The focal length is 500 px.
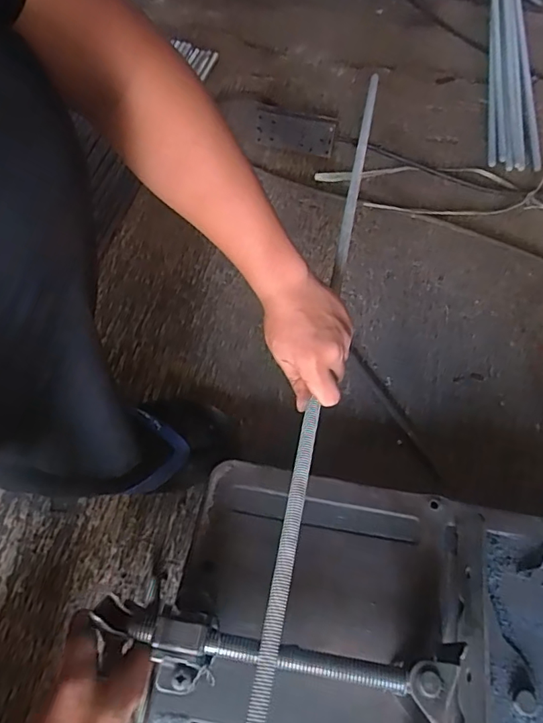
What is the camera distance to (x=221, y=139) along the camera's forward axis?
34.1 centimetres

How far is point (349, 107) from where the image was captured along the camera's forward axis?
36.65 inches

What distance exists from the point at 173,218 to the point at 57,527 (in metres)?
0.45

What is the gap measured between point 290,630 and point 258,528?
0.298ft

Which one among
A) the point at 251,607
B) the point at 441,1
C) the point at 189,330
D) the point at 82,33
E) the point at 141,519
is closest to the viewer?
the point at 82,33

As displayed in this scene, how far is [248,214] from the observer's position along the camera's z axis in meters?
0.38

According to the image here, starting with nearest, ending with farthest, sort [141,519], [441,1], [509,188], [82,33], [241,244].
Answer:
[82,33] < [241,244] < [141,519] < [509,188] < [441,1]

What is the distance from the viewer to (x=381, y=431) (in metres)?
0.60

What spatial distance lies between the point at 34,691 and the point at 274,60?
3.526 feet

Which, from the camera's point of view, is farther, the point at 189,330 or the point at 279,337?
the point at 189,330

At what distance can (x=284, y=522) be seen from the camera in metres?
0.49

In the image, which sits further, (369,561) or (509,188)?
(509,188)

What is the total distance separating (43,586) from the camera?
0.52 metres

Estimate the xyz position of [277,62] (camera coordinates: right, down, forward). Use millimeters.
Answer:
(12, -606, 996)

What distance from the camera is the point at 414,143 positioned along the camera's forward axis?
2.775 feet

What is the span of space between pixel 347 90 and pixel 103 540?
87.6 cm

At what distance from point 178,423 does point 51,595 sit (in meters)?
0.20

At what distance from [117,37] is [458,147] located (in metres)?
0.73

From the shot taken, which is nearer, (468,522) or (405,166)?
(468,522)

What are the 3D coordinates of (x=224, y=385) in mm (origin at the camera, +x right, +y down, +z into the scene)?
(-58, 30, 630)

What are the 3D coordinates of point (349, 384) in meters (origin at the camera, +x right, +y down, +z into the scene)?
(0.097, 0.028, 0.627)

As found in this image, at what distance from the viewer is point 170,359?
657 millimetres

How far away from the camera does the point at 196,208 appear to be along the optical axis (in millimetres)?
377
